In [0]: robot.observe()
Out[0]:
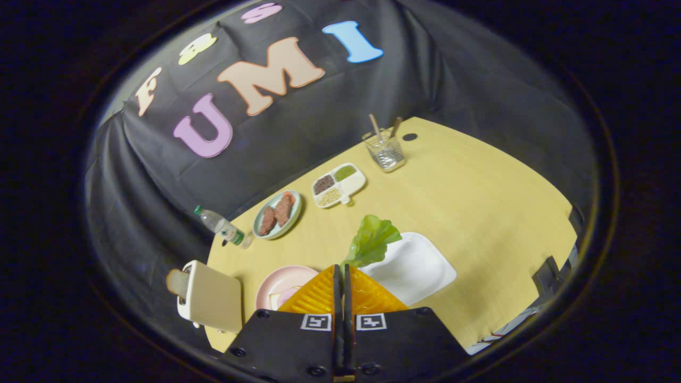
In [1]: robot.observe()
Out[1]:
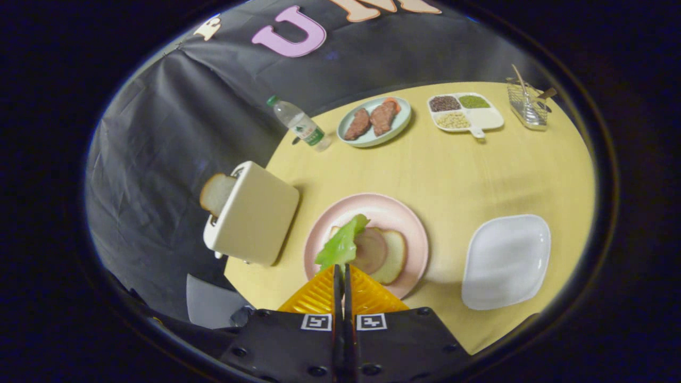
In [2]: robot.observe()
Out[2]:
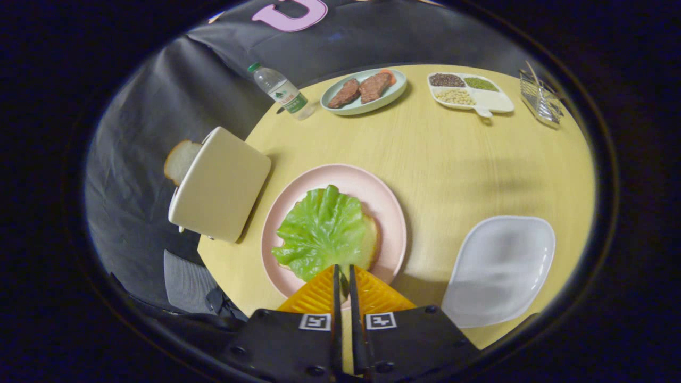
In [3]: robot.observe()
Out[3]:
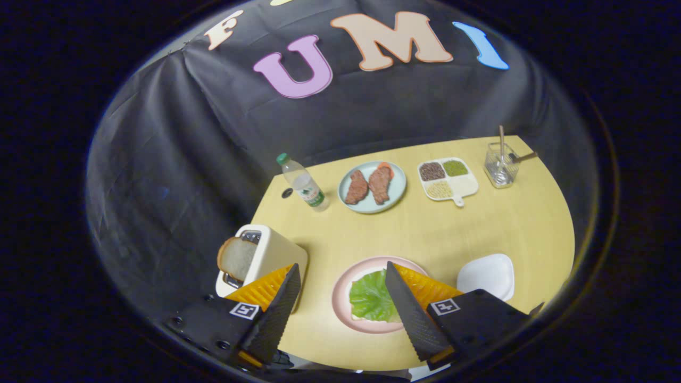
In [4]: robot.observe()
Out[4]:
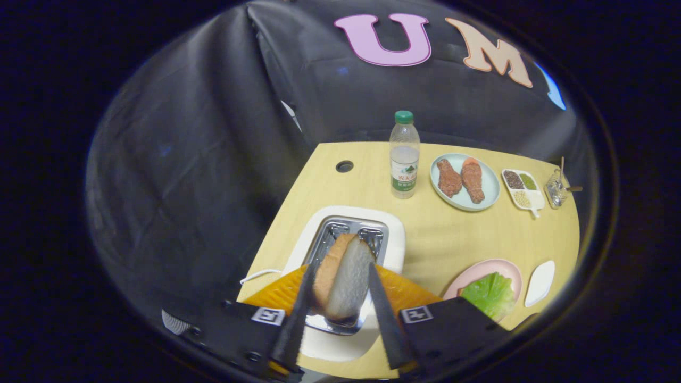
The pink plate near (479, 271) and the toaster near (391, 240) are 240 mm apart.
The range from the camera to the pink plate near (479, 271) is 230 mm.
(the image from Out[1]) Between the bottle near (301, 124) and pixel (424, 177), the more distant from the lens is the bottle near (301, 124).
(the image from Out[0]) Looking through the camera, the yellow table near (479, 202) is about 274 mm away.
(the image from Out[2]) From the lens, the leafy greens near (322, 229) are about 191 mm away.
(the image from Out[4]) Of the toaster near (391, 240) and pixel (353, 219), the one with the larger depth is pixel (353, 219).
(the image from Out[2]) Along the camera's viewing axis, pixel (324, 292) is 98 mm out.
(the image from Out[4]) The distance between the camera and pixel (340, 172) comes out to 535 mm.
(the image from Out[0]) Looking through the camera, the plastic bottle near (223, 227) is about 445 mm away.
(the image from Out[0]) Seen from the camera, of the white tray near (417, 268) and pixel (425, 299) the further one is the white tray near (417, 268).
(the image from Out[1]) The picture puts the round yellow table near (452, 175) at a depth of 251 mm.
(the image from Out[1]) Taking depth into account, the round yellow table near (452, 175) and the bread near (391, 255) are 180 mm apart.
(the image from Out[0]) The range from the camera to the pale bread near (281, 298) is 294 mm.
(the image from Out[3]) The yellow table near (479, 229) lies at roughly 320 mm from the camera.
